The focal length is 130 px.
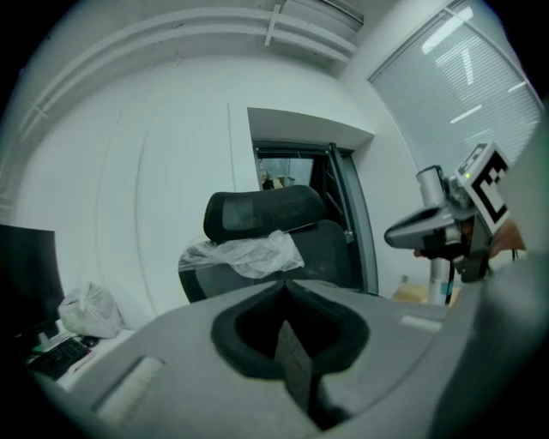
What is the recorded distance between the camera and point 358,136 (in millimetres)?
1085

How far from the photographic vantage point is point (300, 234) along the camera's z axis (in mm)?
455

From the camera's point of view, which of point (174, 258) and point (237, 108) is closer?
point (174, 258)

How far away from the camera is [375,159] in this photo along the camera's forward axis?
1.141 metres

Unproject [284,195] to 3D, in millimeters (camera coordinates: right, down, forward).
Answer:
(20, -85, 473)

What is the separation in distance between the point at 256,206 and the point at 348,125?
1.160m

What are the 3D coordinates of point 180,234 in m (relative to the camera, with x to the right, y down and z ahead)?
(-0.429, 0.073, 0.484)

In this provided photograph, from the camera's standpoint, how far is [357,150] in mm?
1318

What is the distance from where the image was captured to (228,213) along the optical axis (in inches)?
14.91

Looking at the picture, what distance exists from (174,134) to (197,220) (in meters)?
0.527

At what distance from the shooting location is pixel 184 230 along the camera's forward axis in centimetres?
49.2

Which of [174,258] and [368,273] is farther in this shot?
[368,273]

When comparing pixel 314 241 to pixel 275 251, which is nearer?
pixel 275 251

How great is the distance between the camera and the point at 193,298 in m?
0.274

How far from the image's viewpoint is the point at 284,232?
442 millimetres

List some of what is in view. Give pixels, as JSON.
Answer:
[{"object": "dark strap", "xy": [298, 369]}]

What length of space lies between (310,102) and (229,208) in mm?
1113

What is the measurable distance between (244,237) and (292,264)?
177 mm
